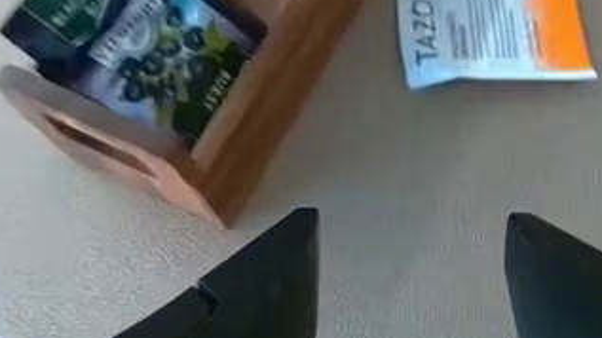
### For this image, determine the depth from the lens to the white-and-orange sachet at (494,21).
26 cm

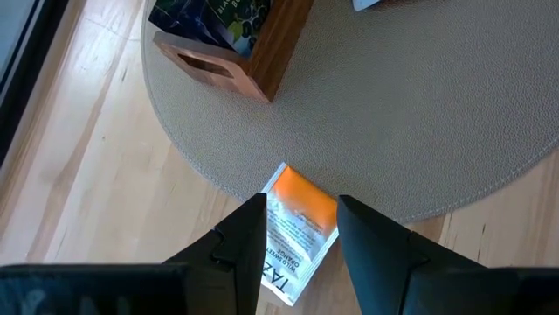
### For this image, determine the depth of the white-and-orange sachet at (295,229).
21 cm

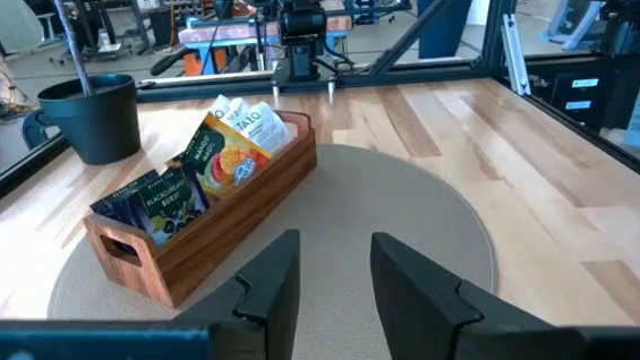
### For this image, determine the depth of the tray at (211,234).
30 cm

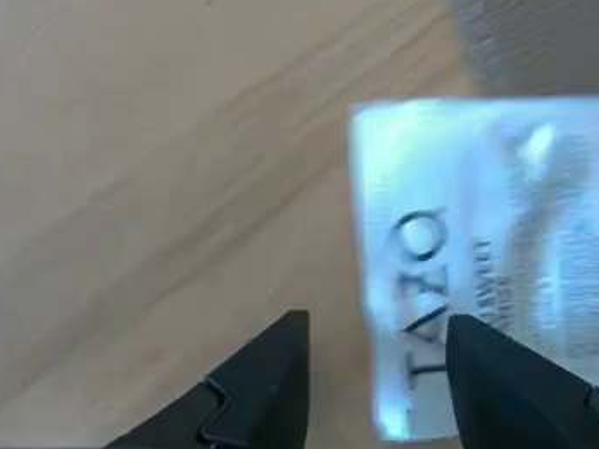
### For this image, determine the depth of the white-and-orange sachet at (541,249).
11 cm

